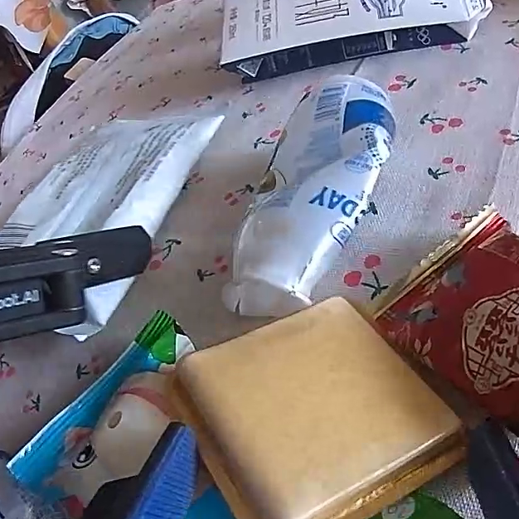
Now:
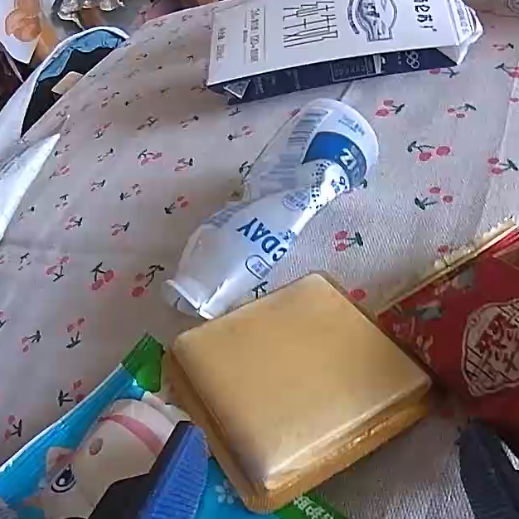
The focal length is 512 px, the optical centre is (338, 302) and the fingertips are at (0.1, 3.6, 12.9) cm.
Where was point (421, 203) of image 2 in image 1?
[434, 173]
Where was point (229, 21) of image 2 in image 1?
[240, 1]
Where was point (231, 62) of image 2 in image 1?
[244, 41]
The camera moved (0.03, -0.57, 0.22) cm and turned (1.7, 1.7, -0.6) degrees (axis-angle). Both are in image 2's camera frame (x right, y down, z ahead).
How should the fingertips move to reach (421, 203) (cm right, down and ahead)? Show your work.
In image 1: (434, 173)
Lens distortion: too large to triangulate
Depth by eye: about 18.4 cm
Right of the camera = (x - centre x) * depth / focal length = (421 - 338) * 18.4 / 512 = 3.0 cm
Down from the camera = (y - centre y) * depth / focal length = (203 - 302) * 18.4 / 512 = -3.6 cm
From the fingertips = (right, down, depth) - fingertips = (3.0, -3.6, 18.4) - (0.1, 3.6, 12.9) = (2.9, -7.2, 5.5) cm
Between the fingers? no
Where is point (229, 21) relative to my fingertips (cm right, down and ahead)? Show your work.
In image 1: (240, 1)
Lens distortion: too large to triangulate
Depth by eye: about 24.8 cm
Right of the camera: about -6.1 cm
Down from the camera: about -15.5 cm
From the fingertips = (right, down, depth) - fingertips = (-6.1, -15.5, 24.8) - (0.1, 3.6, 12.9) = (-6.2, -19.1, 11.9) cm
Between the fingers? no
